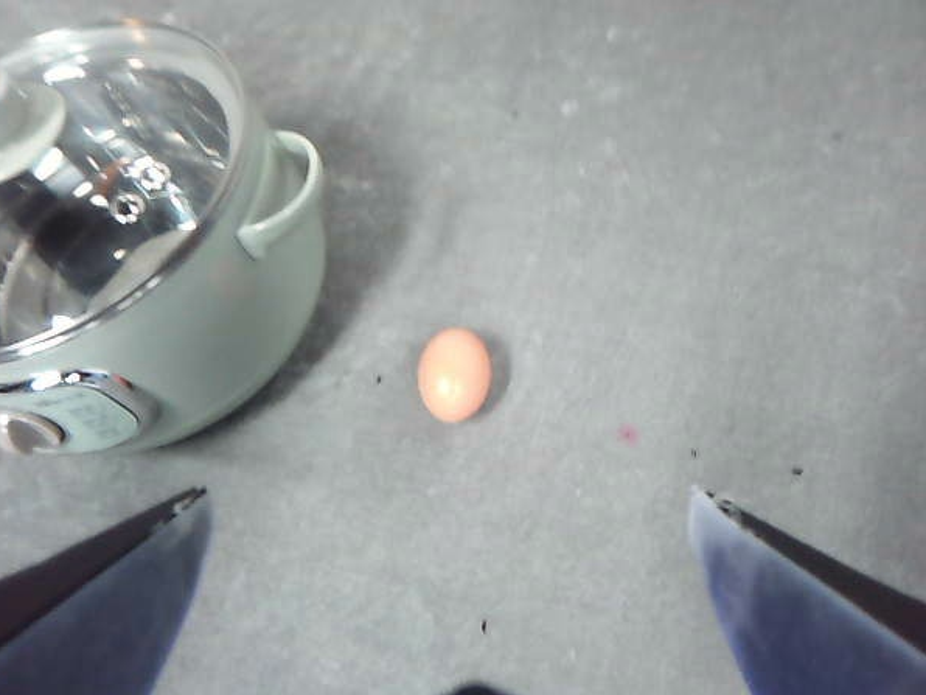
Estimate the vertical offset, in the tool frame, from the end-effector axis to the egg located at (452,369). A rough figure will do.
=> down by 7 cm
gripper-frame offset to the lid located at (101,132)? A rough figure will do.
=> left by 22 cm; up by 5 cm; forward by 34 cm
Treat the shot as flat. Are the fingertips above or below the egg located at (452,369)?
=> below
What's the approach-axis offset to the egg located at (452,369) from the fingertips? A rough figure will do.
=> 25 cm
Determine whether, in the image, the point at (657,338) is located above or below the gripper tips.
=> above
